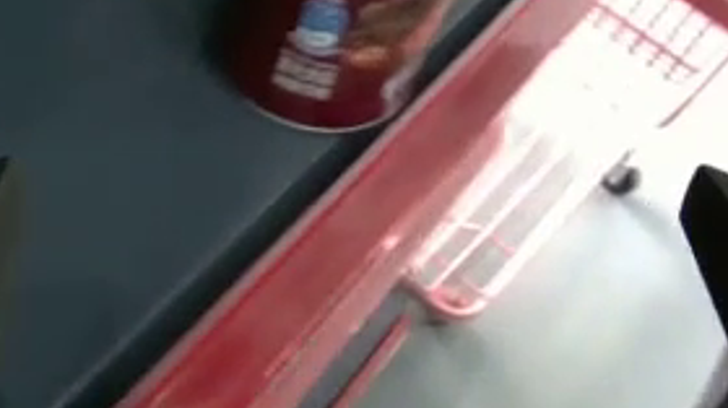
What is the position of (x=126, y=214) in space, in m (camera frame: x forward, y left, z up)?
(0.232, 0.067, -0.003)

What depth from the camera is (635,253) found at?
162.9cm

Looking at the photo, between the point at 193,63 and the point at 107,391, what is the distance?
0.112 metres

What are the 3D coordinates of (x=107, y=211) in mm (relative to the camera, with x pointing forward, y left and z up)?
(230, 72, -2)

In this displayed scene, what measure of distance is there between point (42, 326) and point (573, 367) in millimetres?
1353

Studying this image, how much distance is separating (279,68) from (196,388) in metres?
0.093

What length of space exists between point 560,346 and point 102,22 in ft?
4.284

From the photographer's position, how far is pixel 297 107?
0.832 feet

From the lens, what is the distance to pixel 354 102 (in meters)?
0.254

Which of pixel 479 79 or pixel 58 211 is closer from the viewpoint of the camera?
pixel 58 211

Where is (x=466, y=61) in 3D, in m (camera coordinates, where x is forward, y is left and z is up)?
(0.297, -0.034, 0.049)

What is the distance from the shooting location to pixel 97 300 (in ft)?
0.711

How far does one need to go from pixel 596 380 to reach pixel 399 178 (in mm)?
1296

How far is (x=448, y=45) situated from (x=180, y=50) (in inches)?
3.76

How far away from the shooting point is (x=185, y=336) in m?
0.218

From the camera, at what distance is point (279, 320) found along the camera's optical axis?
24.2 centimetres

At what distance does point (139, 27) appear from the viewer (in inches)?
10.61

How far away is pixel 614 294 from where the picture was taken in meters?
1.563

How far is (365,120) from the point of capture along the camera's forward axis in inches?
10.40
